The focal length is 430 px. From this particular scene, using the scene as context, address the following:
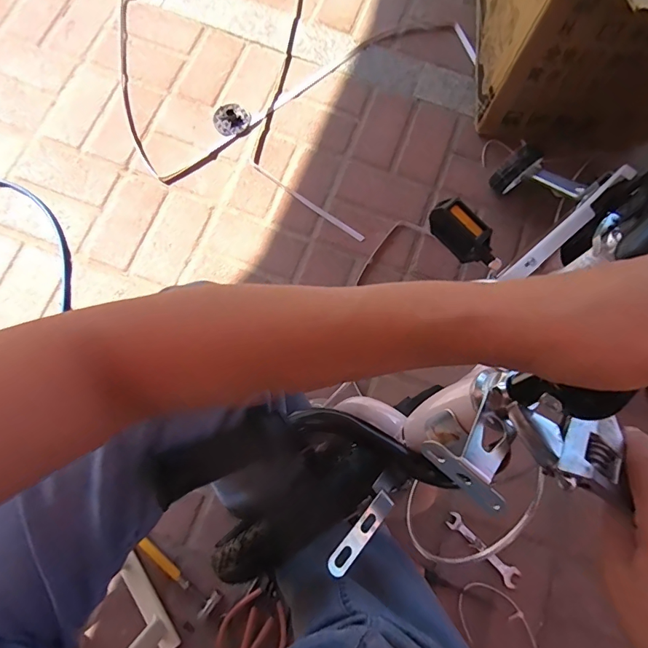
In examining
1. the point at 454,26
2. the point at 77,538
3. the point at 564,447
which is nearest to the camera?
the point at 564,447

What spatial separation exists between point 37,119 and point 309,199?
0.58m

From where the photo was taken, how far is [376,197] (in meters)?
0.88

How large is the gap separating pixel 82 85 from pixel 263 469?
0.86m

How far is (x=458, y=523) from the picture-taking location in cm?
75.1

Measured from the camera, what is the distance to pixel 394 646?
33.7cm

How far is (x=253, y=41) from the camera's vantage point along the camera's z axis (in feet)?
3.10

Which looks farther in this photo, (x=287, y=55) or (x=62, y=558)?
(x=287, y=55)

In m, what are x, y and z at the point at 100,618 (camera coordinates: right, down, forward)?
(-0.358, 0.472, 0.697)

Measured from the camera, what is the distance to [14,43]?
0.91 meters

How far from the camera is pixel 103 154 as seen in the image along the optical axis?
88.4cm

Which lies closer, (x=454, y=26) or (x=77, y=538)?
(x=77, y=538)

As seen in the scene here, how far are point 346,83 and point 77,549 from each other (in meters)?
0.94

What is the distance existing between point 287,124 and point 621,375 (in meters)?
0.88

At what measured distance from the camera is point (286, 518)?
0.44 m

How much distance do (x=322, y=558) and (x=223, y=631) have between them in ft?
0.95

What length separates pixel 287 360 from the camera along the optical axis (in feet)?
0.77

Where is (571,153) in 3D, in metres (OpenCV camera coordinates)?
(0.505, -0.347, 0.887)

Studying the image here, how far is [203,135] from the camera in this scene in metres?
0.89

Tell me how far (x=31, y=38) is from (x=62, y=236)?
17.61 inches

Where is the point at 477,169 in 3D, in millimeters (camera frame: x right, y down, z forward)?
(318, -319, 897)

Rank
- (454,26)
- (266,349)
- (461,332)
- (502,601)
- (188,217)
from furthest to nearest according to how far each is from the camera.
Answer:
(454,26), (188,217), (502,601), (266,349), (461,332)

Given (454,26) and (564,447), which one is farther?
(454,26)
